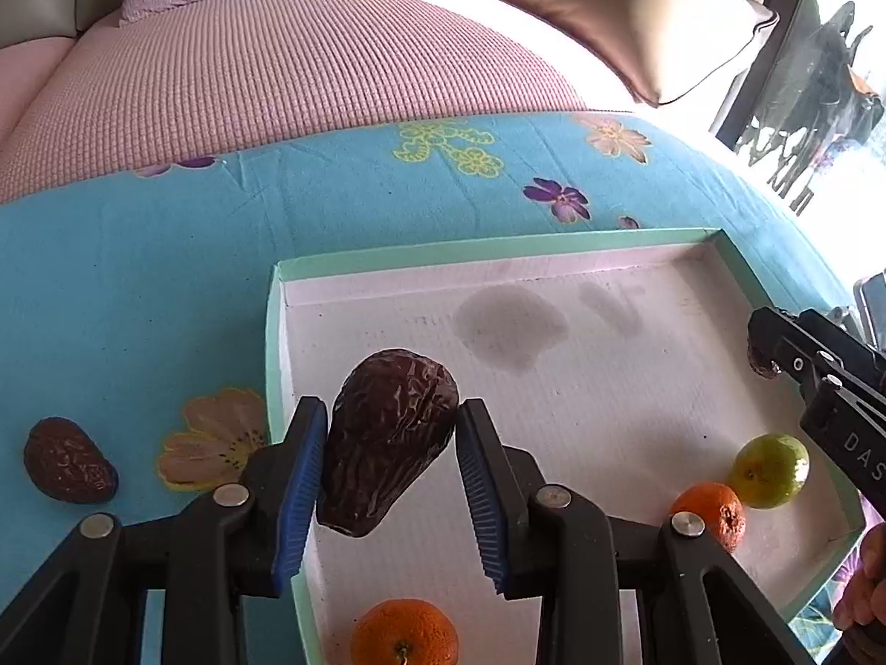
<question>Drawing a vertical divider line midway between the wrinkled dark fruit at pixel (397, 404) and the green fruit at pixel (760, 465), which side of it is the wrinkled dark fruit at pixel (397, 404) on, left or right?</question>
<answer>left</answer>
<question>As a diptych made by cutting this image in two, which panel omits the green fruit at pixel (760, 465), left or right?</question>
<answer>left</answer>
